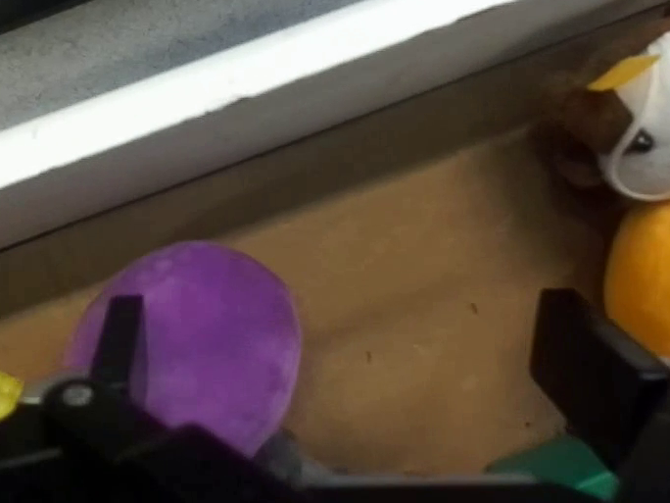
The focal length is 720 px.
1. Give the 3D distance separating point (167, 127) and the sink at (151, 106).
They're about 0.6 cm apart.
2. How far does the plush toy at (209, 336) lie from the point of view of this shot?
The plush toy at (209, 336) sits about 16.4 cm away.
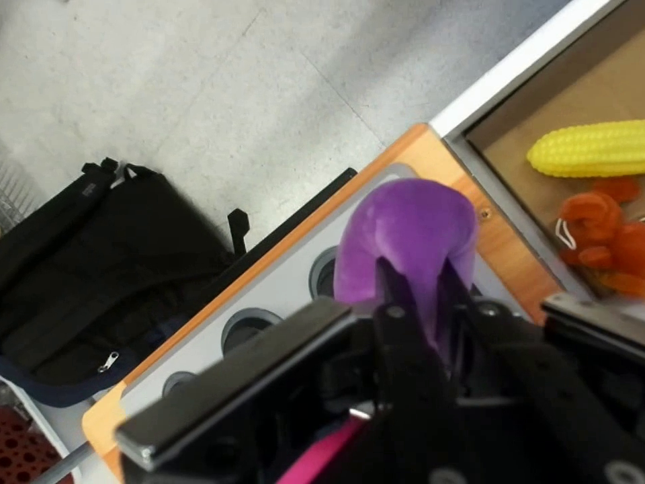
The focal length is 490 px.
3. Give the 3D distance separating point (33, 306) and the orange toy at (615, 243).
They're about 82.9 cm apart.
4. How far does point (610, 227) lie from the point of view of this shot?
Point (610, 227) sits about 27.8 cm away.
